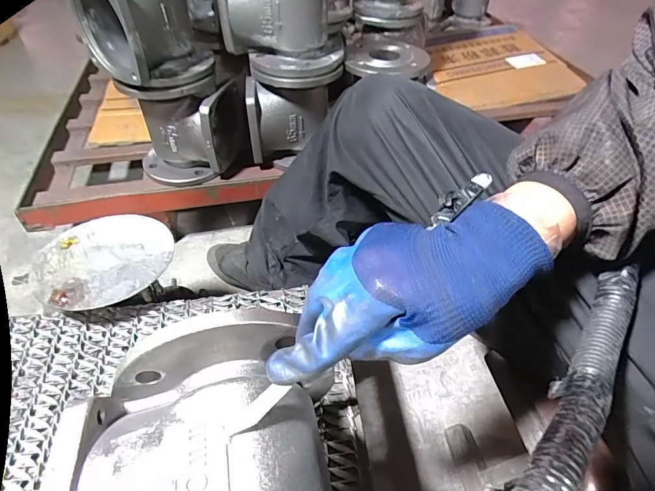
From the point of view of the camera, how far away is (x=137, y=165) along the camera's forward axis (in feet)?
3.406

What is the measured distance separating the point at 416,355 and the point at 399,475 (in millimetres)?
406

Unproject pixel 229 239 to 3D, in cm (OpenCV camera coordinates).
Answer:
(-21.7, -1.4, 88.7)

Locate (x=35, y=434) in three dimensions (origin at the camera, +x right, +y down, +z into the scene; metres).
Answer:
(-0.290, 0.188, 0.400)

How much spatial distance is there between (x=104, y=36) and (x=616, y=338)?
0.803 m

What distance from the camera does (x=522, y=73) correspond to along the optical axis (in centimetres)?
117.3

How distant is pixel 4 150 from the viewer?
107.8 cm

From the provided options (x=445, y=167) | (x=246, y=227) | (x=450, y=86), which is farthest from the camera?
(x=450, y=86)

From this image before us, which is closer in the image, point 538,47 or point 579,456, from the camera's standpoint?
point 579,456

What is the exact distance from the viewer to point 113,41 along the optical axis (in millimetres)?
683

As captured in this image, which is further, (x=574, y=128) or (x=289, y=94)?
(x=289, y=94)

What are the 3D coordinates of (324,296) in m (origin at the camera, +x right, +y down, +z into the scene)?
(-0.002, 0.031, 0.247)

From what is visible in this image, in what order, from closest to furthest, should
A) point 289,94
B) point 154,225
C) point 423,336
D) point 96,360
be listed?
1. point 423,336
2. point 96,360
3. point 154,225
4. point 289,94

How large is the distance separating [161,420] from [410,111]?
34.0 centimetres

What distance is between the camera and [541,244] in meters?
0.235

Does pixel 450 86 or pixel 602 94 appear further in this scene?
pixel 450 86

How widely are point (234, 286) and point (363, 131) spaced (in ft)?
1.548

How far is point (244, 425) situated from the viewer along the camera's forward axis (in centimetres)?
25.2

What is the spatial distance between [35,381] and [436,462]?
515 millimetres

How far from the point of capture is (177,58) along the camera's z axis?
69.5 centimetres

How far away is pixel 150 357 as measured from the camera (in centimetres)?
27.7

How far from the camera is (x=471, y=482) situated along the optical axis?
0.527m

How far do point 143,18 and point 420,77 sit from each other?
0.519 m
